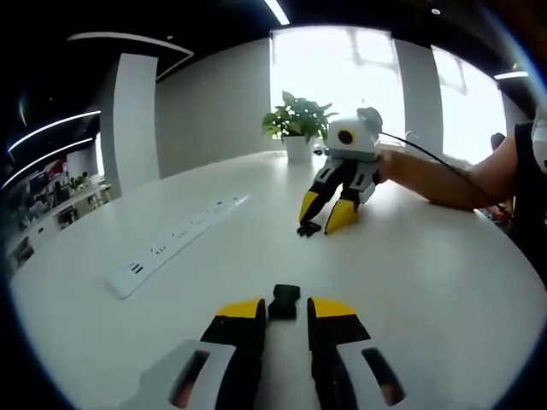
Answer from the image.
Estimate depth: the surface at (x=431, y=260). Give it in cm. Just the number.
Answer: 14.5
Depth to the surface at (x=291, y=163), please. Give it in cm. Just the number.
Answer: 78.4
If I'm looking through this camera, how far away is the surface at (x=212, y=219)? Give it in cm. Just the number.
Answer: 26.5
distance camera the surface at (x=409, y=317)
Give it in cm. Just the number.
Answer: 9.4
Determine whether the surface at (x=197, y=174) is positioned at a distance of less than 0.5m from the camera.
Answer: no
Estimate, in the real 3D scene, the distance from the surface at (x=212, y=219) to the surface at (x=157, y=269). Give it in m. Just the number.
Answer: 0.124
